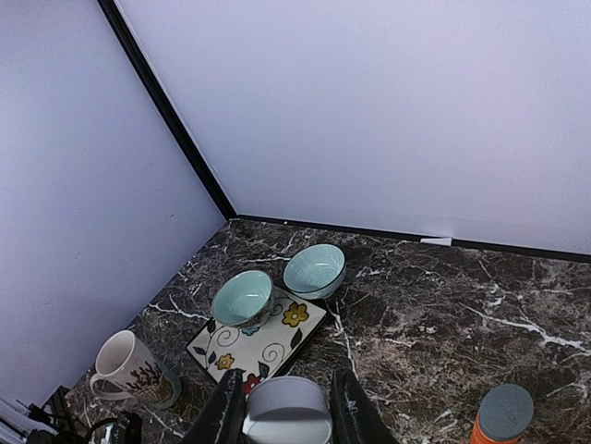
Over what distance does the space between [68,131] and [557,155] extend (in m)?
0.96

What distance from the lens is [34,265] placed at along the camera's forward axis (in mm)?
587

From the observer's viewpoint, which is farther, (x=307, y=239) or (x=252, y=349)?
(x=307, y=239)

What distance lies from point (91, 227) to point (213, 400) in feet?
2.55

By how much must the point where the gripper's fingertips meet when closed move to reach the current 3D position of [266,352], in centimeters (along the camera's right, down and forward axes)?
(-3.3, 15.9, 39.1)

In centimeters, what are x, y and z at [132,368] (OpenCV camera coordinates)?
(-23.5, 22.2, 40.9)

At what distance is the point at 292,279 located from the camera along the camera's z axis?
1.779 feet

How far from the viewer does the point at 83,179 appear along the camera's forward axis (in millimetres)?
666

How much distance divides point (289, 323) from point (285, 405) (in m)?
0.45

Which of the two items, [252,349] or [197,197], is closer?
[252,349]

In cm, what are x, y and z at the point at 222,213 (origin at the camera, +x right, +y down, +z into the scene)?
(-20.0, -3.0, 96.7)

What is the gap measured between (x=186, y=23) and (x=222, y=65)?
13.0 centimetres

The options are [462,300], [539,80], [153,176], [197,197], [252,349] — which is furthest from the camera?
[197,197]

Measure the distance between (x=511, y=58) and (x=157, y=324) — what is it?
828mm

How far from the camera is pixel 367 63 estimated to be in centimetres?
41.9

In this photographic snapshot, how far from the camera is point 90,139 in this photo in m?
0.67

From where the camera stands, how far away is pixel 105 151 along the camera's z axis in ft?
2.29

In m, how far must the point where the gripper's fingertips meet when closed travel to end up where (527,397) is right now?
0.25

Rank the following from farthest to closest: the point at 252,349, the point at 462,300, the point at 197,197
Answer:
the point at 197,197 → the point at 252,349 → the point at 462,300

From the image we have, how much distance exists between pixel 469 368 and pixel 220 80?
68.6 centimetres

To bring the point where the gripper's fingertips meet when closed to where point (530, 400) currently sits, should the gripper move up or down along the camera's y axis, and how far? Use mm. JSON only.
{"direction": "down", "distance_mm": 102}

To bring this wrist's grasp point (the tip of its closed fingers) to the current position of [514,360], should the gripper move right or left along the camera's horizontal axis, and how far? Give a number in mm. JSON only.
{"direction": "right", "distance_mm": 290}

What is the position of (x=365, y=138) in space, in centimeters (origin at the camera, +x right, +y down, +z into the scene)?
(13.4, -14.4, 51.8)

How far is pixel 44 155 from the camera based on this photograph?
0.59 m

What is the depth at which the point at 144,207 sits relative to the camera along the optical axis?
79.4cm

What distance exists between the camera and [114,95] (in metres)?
0.69

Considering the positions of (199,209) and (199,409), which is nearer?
(199,409)
